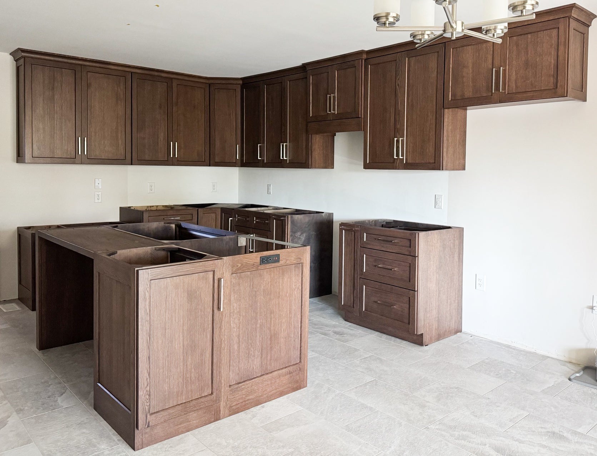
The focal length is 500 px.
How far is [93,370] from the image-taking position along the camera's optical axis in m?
2.72

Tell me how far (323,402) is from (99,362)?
4.05 ft

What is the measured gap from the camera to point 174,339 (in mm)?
2359

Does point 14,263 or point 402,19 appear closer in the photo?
point 402,19

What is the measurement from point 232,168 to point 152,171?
3.66ft

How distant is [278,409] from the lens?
8.91 ft

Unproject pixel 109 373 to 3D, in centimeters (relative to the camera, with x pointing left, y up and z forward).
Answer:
(96, -74, 251)

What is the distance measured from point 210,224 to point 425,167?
2.70 meters

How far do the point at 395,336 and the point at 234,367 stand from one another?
5.66 feet

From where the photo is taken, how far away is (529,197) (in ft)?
11.9

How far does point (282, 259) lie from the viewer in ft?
9.22

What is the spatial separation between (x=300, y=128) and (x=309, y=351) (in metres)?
2.41

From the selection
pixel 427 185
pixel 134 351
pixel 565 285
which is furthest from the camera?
pixel 427 185

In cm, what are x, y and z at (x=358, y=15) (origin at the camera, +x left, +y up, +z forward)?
(-40, 142, 330)

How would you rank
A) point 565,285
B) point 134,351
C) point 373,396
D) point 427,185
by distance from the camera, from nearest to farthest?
point 134,351 → point 373,396 → point 565,285 → point 427,185

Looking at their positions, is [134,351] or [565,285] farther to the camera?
[565,285]

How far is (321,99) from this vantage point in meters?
4.73

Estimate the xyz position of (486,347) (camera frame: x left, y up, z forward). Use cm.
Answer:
(-142, -90, 374)

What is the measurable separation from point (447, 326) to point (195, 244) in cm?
217

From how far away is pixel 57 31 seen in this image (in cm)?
383

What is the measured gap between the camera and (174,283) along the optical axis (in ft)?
7.68

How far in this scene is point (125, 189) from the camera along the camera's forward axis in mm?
5406
